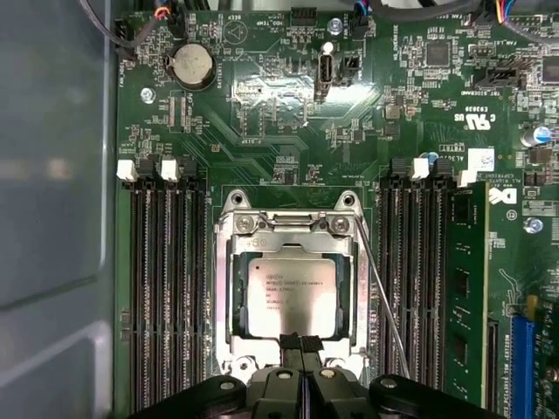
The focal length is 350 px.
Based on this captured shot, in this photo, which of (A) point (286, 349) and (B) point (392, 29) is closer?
(A) point (286, 349)

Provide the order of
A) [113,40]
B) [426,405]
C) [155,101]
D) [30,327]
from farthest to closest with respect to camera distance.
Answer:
[155,101]
[113,40]
[30,327]
[426,405]

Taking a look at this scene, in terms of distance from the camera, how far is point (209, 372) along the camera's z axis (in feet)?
0.57

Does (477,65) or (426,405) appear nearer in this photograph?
(426,405)

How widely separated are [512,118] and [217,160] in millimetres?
150

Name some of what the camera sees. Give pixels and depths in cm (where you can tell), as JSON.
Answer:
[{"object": "thin wire locking lever", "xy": [383, 295]}, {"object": "green memory stick", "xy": [458, 289], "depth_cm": 15.8}, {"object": "cpu cover", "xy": [237, 289], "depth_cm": 17.3}]

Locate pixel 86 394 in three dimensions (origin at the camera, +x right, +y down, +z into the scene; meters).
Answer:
(-0.092, 0.086, 0.163)

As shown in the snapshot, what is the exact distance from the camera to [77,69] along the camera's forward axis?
0.487 feet

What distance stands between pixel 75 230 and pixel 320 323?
119 millimetres

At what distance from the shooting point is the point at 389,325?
17.2 centimetres

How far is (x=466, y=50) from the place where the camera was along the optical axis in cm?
17.3

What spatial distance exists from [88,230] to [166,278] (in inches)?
1.68

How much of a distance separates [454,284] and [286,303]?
80mm

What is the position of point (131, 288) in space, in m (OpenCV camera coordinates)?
(-0.075, 0.037, 0.173)

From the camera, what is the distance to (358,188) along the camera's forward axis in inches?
6.84

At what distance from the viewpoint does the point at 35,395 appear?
129mm

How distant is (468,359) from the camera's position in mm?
149

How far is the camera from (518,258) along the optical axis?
172 millimetres
